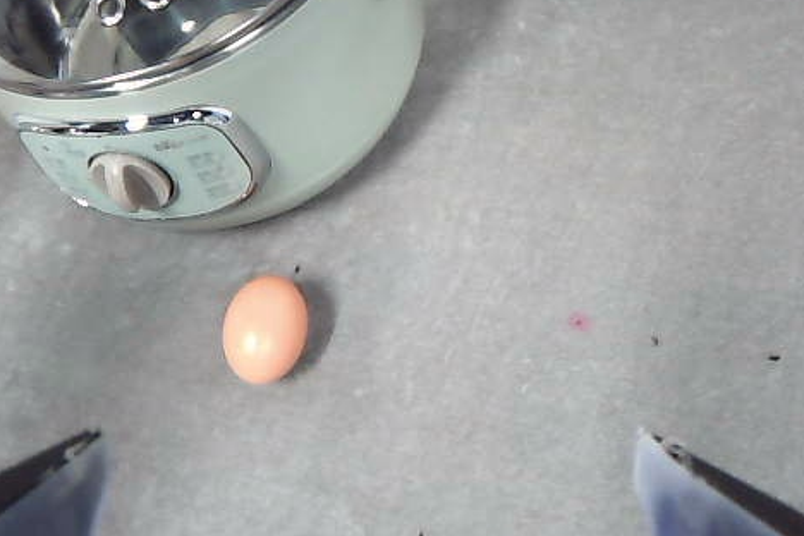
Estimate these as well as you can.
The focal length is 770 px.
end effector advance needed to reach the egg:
24 centimeters
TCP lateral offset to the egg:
6 centimeters to the left
